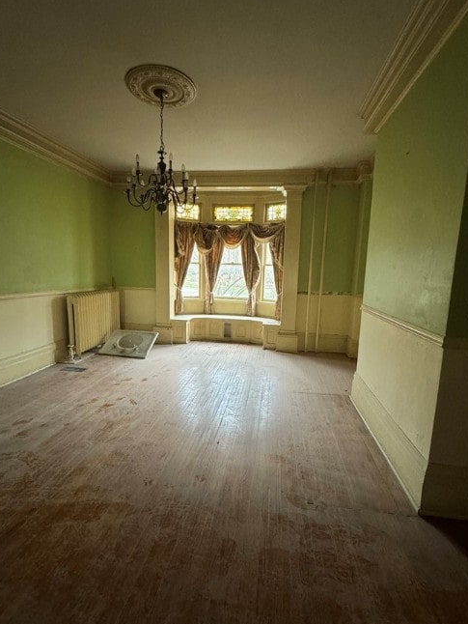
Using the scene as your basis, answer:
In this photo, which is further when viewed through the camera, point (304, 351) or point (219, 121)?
point (304, 351)

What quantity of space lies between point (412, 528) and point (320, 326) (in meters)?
3.86

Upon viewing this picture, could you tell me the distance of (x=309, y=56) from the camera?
7.47ft

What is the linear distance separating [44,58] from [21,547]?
324cm

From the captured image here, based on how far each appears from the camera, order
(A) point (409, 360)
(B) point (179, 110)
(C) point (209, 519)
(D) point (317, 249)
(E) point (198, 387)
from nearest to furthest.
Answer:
(C) point (209, 519) → (A) point (409, 360) → (B) point (179, 110) → (E) point (198, 387) → (D) point (317, 249)

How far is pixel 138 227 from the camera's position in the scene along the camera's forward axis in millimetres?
5678

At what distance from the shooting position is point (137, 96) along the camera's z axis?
2.80 m

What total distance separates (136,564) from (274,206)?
5.72 m

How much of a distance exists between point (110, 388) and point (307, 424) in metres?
2.25

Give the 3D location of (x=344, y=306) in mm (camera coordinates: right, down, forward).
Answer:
(1918, -90, 5334)

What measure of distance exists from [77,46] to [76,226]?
2.94m

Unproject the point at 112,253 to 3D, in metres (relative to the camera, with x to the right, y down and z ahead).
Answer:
(-2.29, -1.10, 5.80)

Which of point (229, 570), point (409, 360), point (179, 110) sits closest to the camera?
point (229, 570)

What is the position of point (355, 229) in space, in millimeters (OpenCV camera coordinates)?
(2026, -1373, 5151)

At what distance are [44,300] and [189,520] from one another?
3.68m

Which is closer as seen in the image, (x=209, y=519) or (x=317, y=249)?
(x=209, y=519)

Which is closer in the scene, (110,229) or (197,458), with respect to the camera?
(197,458)

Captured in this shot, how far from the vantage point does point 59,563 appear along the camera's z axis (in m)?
1.46

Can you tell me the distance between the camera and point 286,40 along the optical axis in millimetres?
2113

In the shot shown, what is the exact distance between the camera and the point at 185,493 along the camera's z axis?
76.6 inches

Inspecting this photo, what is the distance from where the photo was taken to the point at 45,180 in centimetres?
412

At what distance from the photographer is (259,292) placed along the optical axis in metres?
6.35

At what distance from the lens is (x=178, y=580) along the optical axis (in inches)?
55.0
